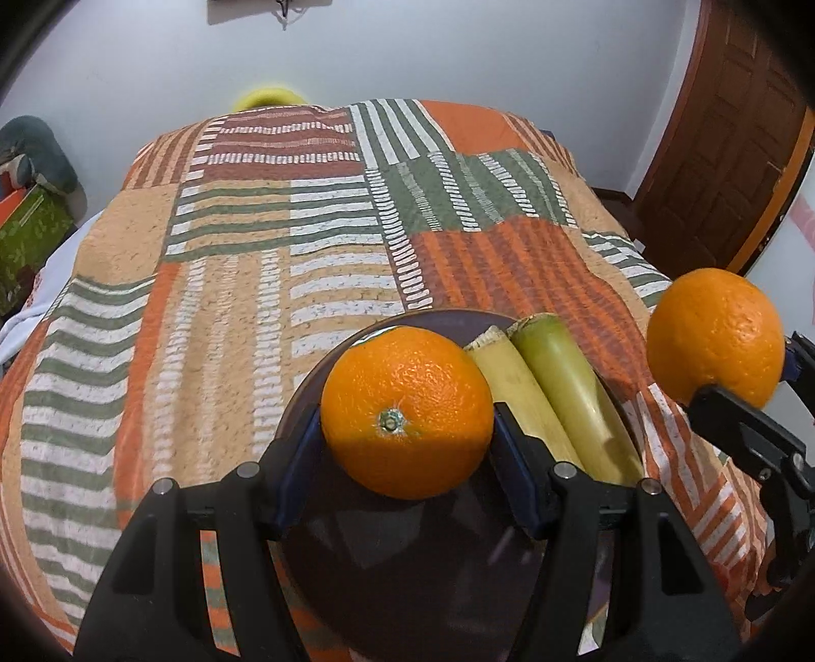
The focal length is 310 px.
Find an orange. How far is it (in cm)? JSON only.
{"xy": [406, 405], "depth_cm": 9.2}
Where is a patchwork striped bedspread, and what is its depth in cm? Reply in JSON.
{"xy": [255, 238], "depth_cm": 23.1}
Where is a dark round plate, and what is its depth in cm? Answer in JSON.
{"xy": [428, 580], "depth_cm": 10.5}
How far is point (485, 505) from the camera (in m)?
0.127
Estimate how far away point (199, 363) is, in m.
0.158
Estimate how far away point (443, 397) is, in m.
0.094
